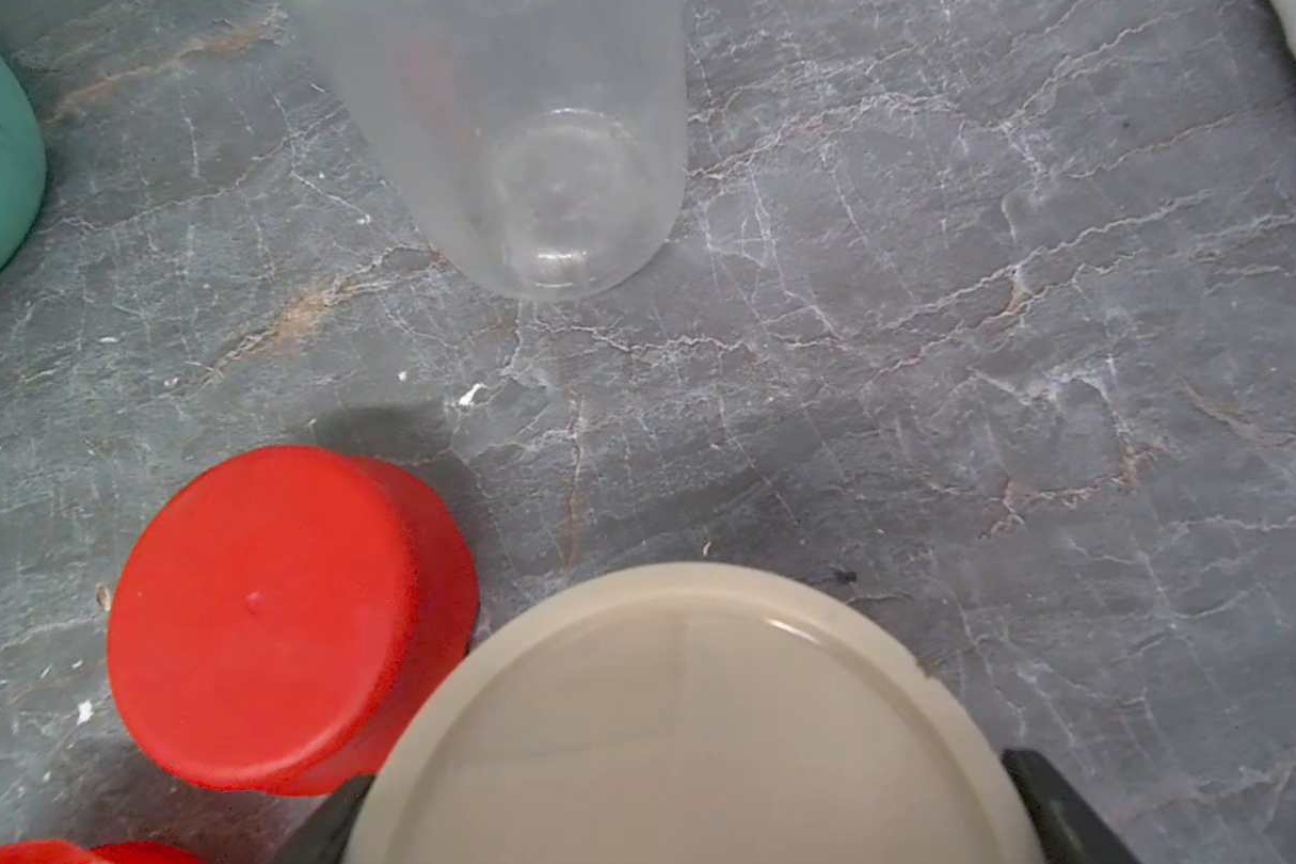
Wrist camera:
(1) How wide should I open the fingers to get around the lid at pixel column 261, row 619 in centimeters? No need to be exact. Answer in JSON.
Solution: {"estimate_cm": 6}
